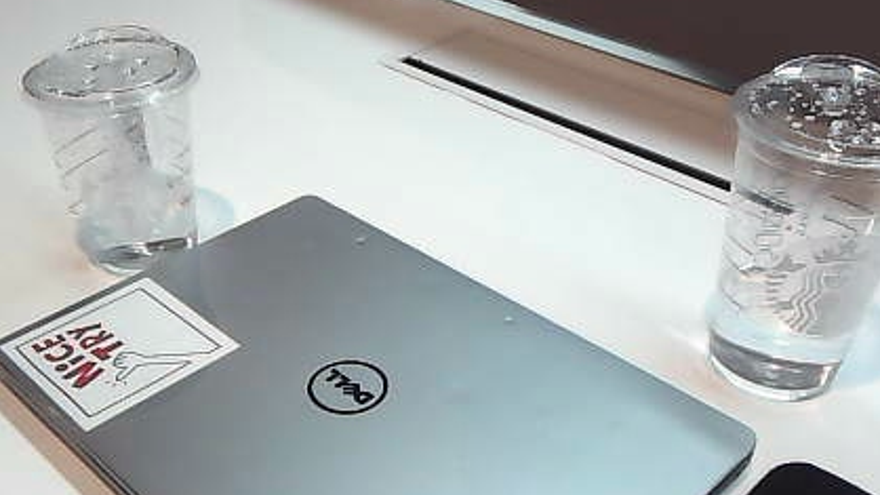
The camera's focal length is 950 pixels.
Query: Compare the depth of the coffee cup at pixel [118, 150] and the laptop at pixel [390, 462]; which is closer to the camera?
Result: The closer one is the laptop.
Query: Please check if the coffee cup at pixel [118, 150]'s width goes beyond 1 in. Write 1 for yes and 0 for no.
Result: 1
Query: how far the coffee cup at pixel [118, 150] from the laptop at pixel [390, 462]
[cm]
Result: I get 23.8 cm.
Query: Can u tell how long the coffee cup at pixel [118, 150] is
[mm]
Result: Looks like 133 mm.
